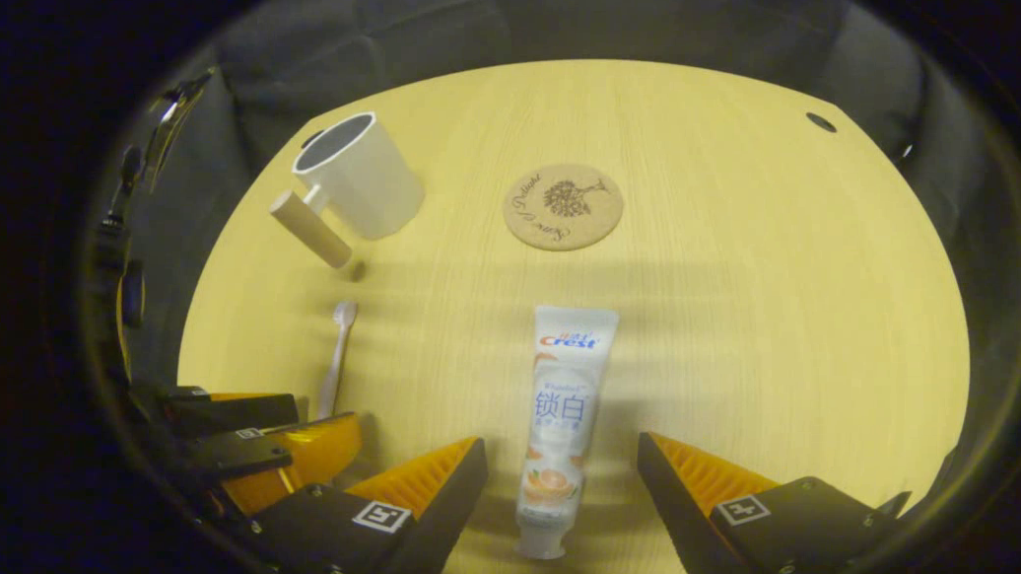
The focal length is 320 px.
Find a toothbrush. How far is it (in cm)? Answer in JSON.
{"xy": [346, 312], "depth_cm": 19.6}
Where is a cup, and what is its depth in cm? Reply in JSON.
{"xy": [350, 166], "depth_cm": 15.2}
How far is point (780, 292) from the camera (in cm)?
18.1
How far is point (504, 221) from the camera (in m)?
0.227
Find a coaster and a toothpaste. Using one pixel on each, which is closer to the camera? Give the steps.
Coaster: pixel (565, 203), depth ≈ 22.7 cm
Toothpaste: pixel (574, 328), depth ≈ 17.6 cm
Comparison: 17.6 < 22.7
Answer: toothpaste
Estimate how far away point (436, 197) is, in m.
0.247
